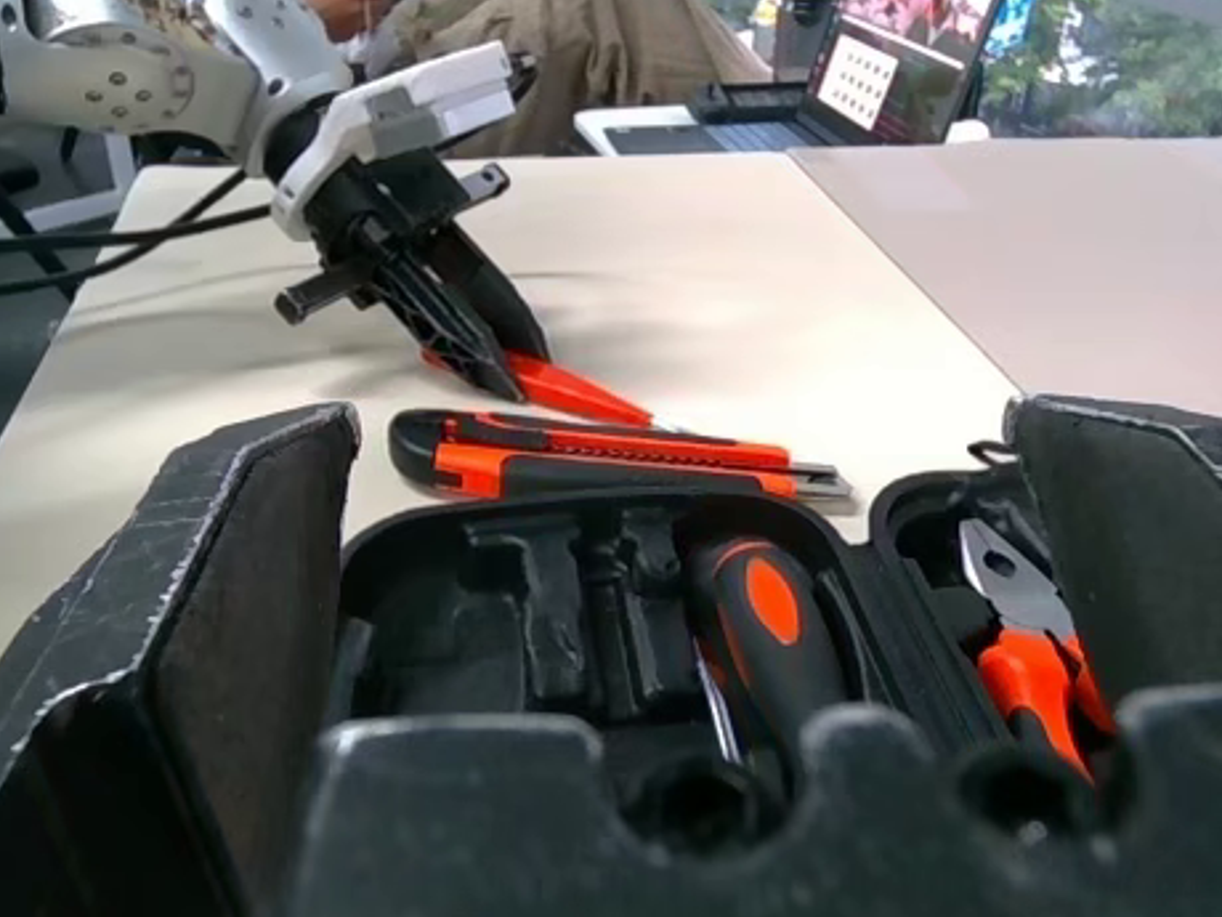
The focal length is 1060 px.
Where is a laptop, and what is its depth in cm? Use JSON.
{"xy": [920, 1], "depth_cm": 95.9}
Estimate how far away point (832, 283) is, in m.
0.53
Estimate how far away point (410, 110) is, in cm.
35.9
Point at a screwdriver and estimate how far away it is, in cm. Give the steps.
Pixel: (753, 591)
Edge pixels: (728, 670), (829, 637)
Span in the image = √((829 − 728)² + (670 − 637)²) = 106 px
Actual span ≈ 2.7 cm
Distance from the camera = focal length × actual span / span in the image = 1060 × 2.7 / 106 = 27.0 cm
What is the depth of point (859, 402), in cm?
42.4
